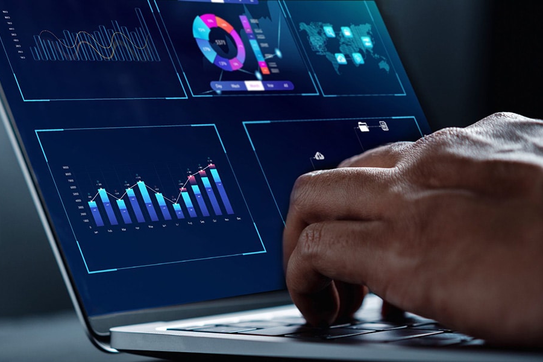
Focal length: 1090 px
Seen from the camera, the laptop keyboard lies at a depth of 39.3 centimetres.
